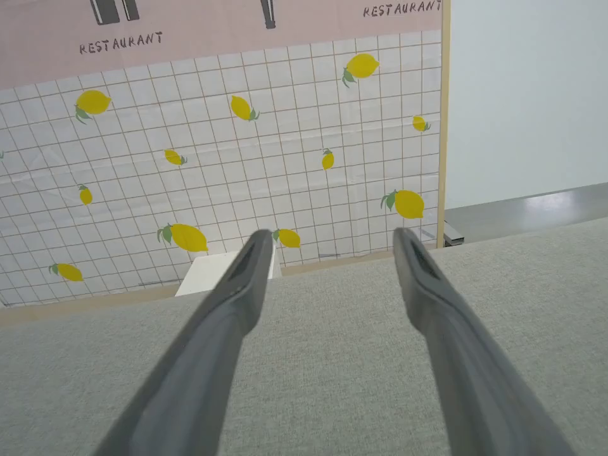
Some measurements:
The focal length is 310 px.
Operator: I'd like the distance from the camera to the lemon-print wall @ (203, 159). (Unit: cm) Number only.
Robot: 76.6
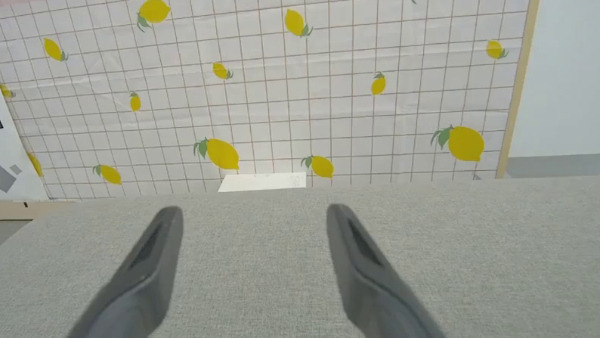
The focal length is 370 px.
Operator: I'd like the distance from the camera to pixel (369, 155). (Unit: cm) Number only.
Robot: 99.0
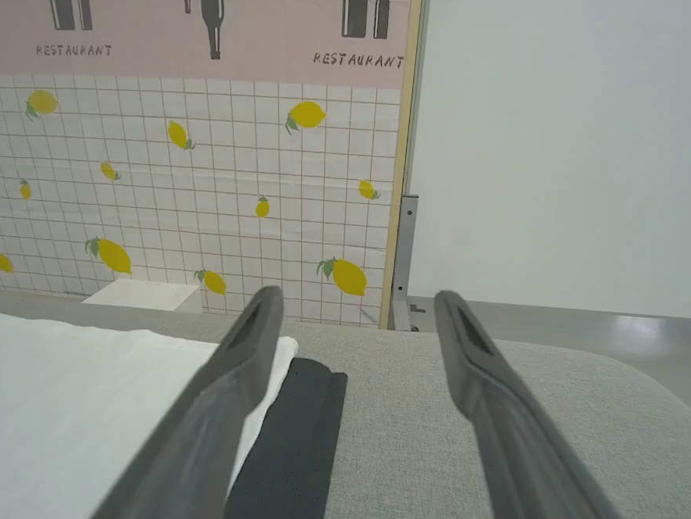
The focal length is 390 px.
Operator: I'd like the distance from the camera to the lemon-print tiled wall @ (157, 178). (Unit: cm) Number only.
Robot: 88.7
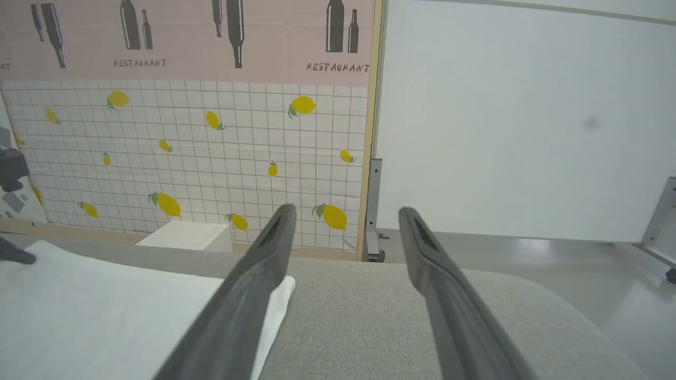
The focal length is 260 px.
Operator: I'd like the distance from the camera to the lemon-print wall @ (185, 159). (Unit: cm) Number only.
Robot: 86.8
